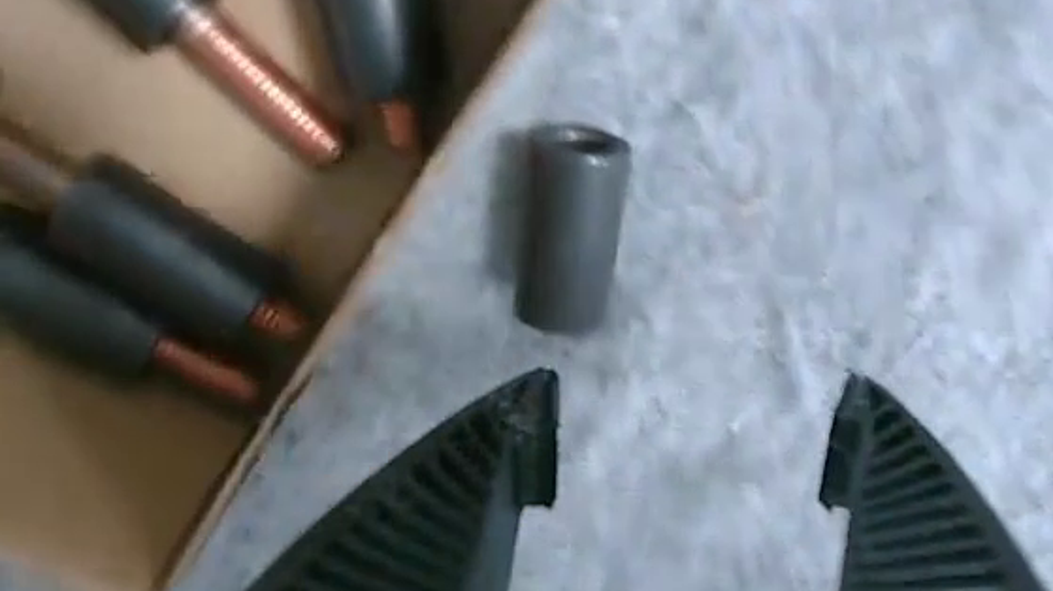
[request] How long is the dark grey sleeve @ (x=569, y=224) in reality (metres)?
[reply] I'd put the dark grey sleeve @ (x=569, y=224) at 0.039 metres.
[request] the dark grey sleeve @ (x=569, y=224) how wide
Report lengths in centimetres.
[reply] Looks like 1.8 centimetres.
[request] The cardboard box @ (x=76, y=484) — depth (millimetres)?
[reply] About 142 millimetres.
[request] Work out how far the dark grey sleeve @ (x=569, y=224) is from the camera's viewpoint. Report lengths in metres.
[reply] I'd estimate 0.152 metres.
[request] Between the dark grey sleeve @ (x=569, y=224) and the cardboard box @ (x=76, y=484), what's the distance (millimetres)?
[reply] Close to 93 millimetres.
